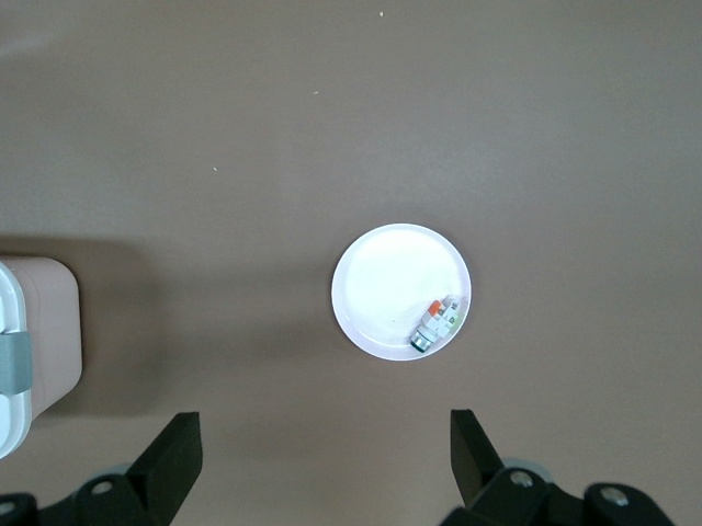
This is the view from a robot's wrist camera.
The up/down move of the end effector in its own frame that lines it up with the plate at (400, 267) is 0.8 cm up.
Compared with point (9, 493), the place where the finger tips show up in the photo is higher.
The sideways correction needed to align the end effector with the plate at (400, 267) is 7.9 cm right.
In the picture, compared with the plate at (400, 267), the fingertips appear lower.
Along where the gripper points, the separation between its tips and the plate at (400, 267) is 41.2 cm.
